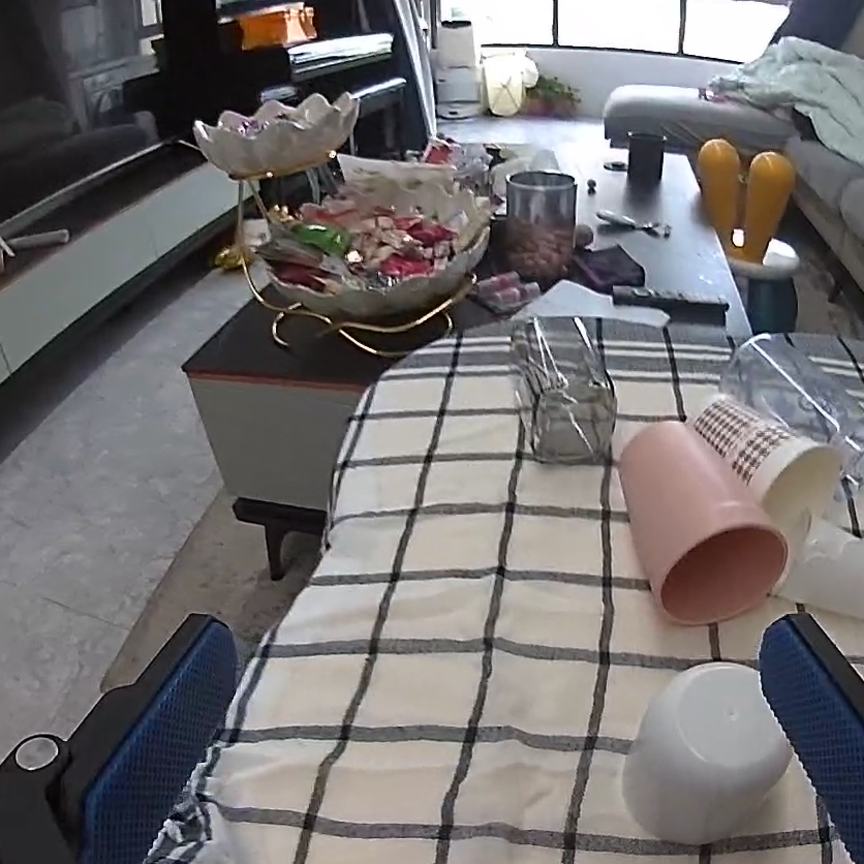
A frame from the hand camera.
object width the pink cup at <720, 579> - 67 mm
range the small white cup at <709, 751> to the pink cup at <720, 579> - 136 mm
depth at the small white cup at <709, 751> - 201 mm
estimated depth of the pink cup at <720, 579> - 324 mm
